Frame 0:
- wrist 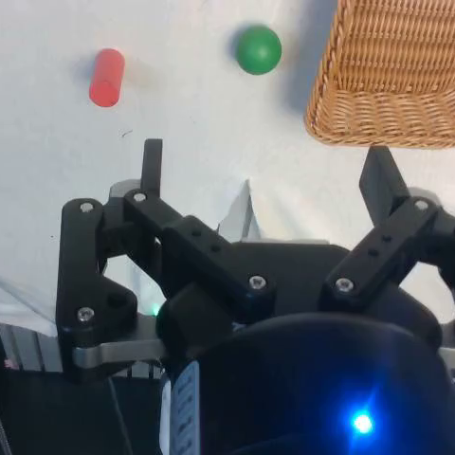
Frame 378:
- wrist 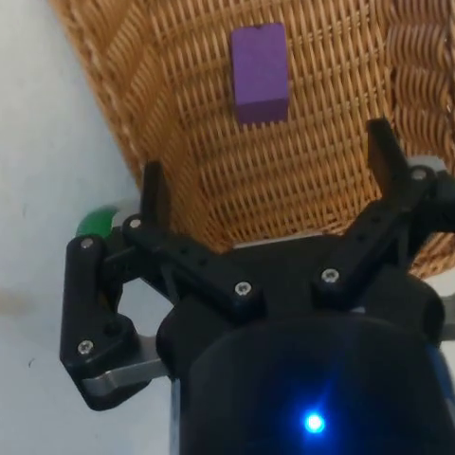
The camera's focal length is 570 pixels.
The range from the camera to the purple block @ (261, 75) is 32 cm.
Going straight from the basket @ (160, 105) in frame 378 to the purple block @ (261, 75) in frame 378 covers 6 cm.
